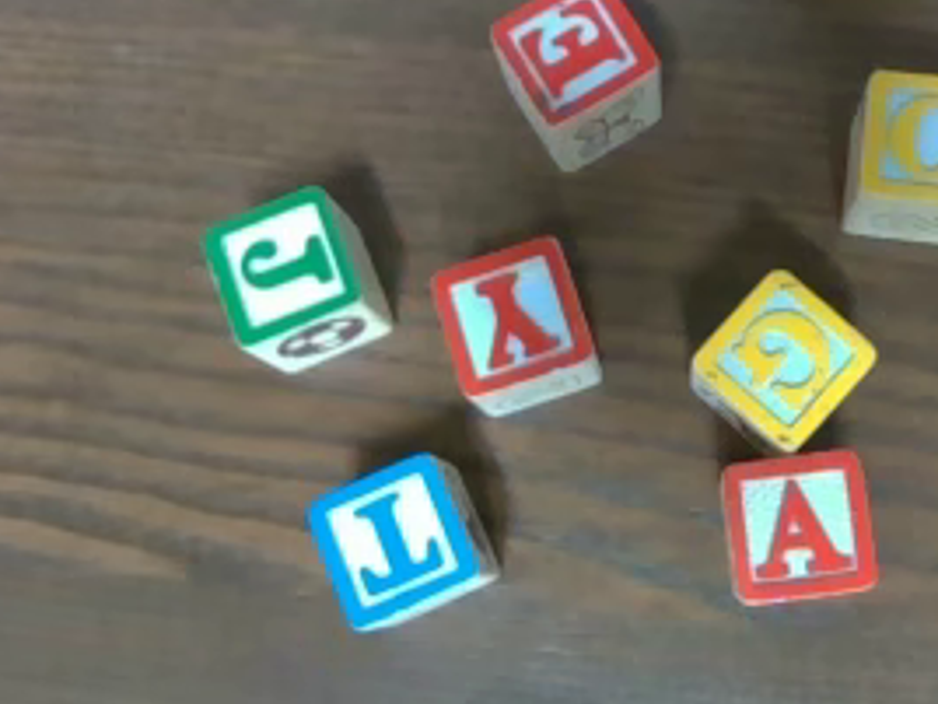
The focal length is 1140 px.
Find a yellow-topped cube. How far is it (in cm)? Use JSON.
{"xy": [785, 359], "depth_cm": 24.7}
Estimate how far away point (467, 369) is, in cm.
24.9
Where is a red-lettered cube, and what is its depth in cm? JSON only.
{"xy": [575, 54], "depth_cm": 25.9}
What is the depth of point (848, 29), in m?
0.290
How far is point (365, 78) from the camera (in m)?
0.293
